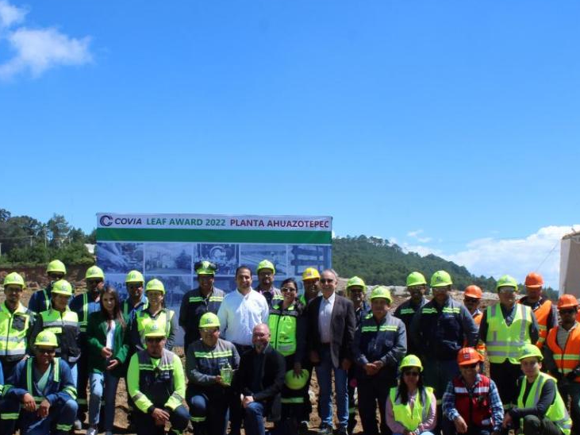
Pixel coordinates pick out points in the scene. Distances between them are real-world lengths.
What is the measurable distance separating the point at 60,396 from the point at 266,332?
2.25 metres

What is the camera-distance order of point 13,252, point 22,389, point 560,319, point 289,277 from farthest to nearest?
point 13,252 → point 289,277 → point 560,319 → point 22,389

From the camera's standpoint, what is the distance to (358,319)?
8191mm

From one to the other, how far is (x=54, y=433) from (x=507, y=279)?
524 centimetres

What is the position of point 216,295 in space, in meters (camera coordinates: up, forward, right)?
(-0.94, 8.09, -0.89)

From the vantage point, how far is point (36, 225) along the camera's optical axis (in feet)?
218

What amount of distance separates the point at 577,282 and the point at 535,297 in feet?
54.6

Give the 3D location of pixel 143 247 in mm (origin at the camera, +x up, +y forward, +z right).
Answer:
(-444, 10012, -2192)

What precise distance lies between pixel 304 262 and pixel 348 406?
2.36 metres

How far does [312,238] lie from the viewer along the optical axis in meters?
10.0

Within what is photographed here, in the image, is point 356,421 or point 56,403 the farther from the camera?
point 356,421

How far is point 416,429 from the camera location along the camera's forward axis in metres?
6.86

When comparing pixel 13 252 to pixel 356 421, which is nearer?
pixel 356 421

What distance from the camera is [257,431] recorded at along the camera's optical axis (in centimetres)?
710

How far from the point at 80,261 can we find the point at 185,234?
26.2 metres

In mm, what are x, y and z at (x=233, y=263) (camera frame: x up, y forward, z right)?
(-681, 10060, -841)

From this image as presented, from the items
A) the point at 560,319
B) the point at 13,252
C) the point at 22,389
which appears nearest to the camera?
the point at 22,389

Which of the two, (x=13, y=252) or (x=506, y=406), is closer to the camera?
(x=506, y=406)

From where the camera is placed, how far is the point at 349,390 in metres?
8.35

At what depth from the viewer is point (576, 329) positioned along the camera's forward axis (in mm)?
7754

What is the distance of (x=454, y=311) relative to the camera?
7.47 metres

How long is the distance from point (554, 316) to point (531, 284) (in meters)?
0.47

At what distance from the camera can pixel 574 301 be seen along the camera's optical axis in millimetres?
8071
